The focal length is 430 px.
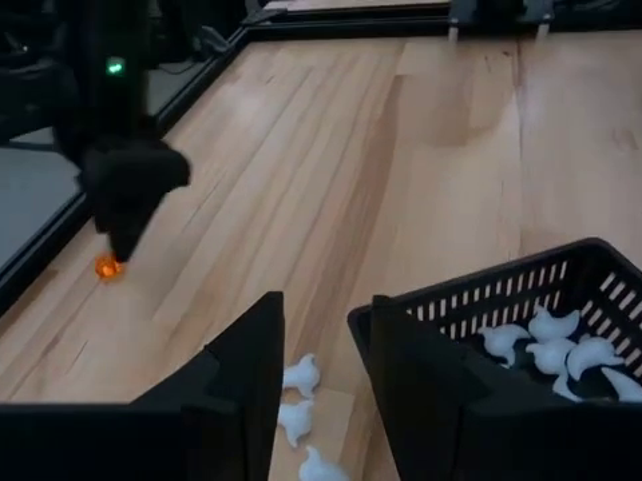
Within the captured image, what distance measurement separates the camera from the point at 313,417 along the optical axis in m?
0.26

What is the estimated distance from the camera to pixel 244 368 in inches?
2.63

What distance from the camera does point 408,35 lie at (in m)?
0.64

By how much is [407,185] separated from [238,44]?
0.43 meters

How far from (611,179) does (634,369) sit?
0.19 m

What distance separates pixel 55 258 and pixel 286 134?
0.883 feet

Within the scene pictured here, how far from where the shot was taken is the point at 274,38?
69.3cm

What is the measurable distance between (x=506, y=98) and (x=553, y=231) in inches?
8.20

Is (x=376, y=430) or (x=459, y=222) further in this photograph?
(x=459, y=222)

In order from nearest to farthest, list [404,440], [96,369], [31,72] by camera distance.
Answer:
[404,440]
[31,72]
[96,369]

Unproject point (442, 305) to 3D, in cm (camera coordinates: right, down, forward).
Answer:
(7.1, 3.8, 26.1)

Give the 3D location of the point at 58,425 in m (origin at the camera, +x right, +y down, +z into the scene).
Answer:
(-0.021, 0.015, 0.033)

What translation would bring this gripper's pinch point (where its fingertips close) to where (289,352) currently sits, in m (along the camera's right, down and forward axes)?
(-0.024, 0.055, 0.181)

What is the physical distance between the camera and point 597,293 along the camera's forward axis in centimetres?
26.3

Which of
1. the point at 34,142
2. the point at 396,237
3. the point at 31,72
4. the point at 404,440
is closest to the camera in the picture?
the point at 404,440

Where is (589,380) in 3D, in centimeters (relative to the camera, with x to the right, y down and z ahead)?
(14.9, 7.8, 25.0)

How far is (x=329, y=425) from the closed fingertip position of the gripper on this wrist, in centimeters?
16.9

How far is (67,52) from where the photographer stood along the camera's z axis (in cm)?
24.9

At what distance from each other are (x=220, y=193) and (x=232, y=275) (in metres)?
0.12

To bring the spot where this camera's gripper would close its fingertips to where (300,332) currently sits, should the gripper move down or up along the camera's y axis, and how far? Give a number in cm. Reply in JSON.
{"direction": "down", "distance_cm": 4.4}

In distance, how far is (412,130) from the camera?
0.46 meters

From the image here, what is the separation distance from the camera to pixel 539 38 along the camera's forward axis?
22.92 inches

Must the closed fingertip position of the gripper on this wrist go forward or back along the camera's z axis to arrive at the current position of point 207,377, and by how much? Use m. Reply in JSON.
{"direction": "back", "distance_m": 0.046}

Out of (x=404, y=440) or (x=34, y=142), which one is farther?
(x=34, y=142)

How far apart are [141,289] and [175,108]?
293 mm

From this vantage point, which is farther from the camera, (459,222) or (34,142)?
(34,142)

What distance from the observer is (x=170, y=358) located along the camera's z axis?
29.6cm
